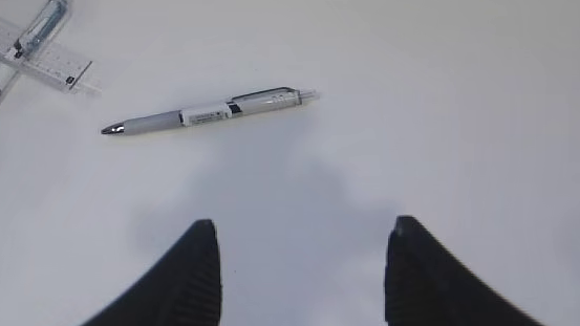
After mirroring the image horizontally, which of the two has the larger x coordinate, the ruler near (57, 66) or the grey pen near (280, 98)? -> the ruler
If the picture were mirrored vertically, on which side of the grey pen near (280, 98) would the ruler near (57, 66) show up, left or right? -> left
